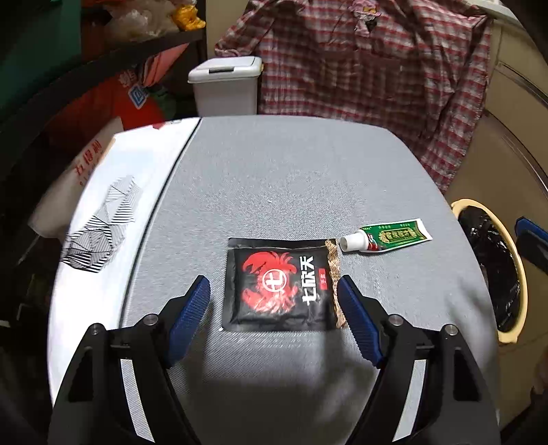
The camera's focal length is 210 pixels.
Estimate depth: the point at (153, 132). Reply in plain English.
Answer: Close to 10.2in.
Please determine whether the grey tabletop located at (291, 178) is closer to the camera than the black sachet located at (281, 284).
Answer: no
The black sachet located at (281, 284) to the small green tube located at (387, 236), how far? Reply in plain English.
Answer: Just about 4.3in.
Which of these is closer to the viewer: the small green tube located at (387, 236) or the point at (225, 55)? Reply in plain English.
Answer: The small green tube located at (387, 236) is nearer.
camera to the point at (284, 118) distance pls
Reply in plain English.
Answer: I'd estimate 11.9in.
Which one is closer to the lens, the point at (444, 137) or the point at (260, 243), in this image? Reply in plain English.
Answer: The point at (260, 243), by the look of it.
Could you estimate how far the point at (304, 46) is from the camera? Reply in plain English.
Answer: Looks like 21.0in.
